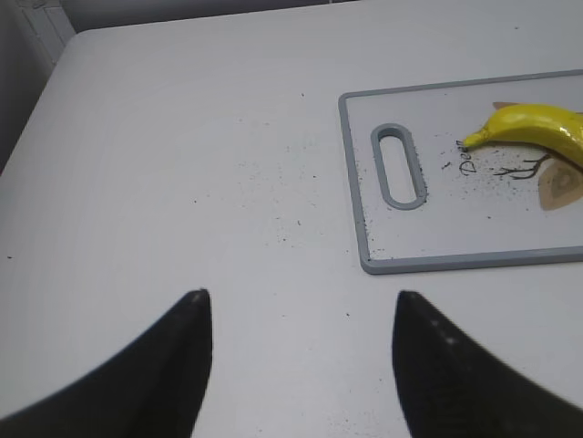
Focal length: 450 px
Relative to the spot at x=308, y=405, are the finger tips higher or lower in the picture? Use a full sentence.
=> The finger tips are higher in the picture.
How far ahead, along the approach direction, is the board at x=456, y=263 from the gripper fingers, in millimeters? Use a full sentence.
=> Measured along the approach axis, the fingertips are short of the board at x=456, y=263 by 221 millimeters.
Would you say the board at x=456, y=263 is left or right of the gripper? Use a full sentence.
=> With respect to the fingers, the board at x=456, y=263 is located on the right.
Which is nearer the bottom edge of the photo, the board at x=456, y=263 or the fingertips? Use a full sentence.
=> The fingertips are nearer the bottom of the photo than the board at x=456, y=263.
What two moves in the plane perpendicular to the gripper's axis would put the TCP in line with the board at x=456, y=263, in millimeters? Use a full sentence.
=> Move the gripper 127 millimeters to the right and 97 millimeters down.
